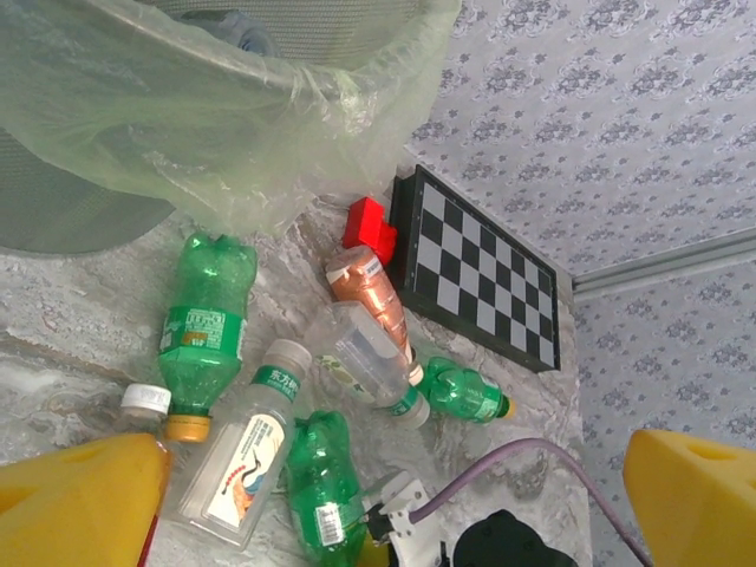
Prompt: Coming at the green translucent plastic bottle located at (203, 331) from the side opposite the gripper: is that from the right or left in the image?
Response: Left

Prompt: Moving from the white-labelled bottle located at (347, 341) to the green translucent plastic bottle located at (203, 331), does the horizontal pixel coordinate increase?
Response: No

